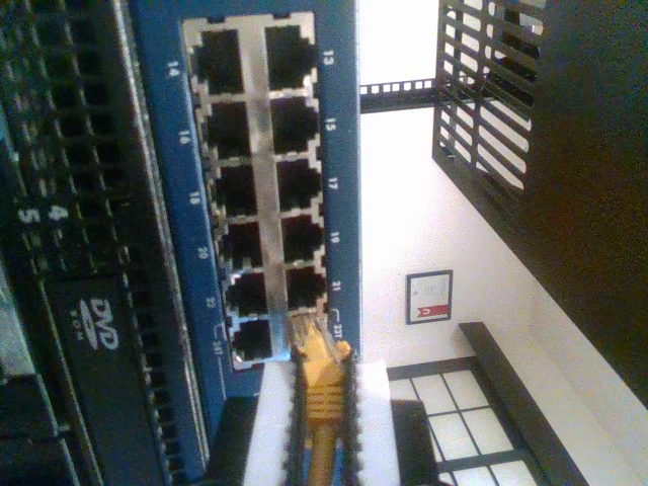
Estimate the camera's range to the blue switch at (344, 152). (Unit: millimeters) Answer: Around 135 mm.
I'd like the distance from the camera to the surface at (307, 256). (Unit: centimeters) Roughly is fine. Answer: Roughly 15 cm.
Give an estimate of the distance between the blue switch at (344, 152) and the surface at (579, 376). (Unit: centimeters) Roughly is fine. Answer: Best guess: 437 cm.
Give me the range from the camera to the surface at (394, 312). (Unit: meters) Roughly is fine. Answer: 4.50 m from the camera.
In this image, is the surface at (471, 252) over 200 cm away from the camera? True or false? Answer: true
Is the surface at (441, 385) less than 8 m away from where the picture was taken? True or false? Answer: true
